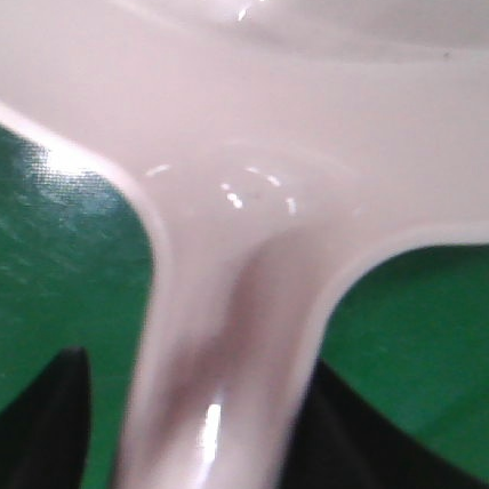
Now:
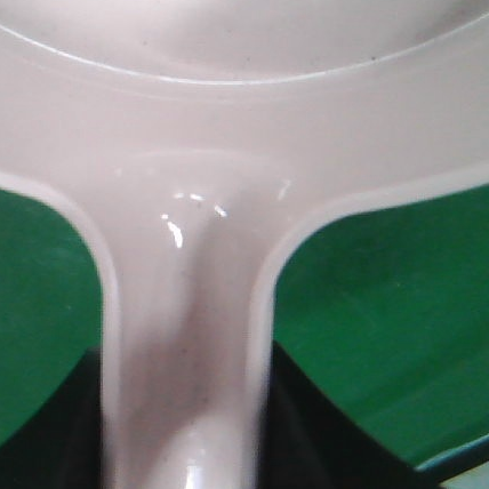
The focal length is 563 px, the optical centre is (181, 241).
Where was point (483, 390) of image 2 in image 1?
[481, 467]
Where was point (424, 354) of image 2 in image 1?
[414, 428]
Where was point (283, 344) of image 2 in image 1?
hidden
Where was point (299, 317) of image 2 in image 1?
hidden
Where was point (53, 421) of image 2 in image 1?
on the gripper
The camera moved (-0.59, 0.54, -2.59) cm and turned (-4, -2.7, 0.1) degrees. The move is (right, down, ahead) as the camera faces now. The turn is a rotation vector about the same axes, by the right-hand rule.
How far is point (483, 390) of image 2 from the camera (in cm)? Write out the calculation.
In image 1: (481, 467)
Lens distortion: small
Corrected for the turn = (481, 467) rotated by (4, 2.7, -0.1) degrees = (508, 427)
Disparity in y = 427 - 390 = 37 px
Pixels from centre = 427 - 241 = 186 px
Depth = (focal length * move down - pixels from centre * move ahead) / disparity = (563 * 0.54 - 186 * (-2.59)) / 37 = (304.02 - (-481.74)) / 37 = 785.76 / 37 = 21.2 cm
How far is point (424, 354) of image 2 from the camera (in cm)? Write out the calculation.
In image 1: (414, 428)
Lens distortion: small
Corrected for the turn = (414, 428) rotated by (4, 2.7, -0.1) degrees = (441, 388)
Disparity in y = 388 - 354 = 34 px
Pixels from centre = 388 - 241 = 147 px
Depth = (focal length * move down - pixels from centre * move ahead) / disparity = (563 * 0.54 - 147 * (-2.59)) / 34 = (304.02 - (-380.73)) / 34 = 684.75 / 34 = 20.1 cm
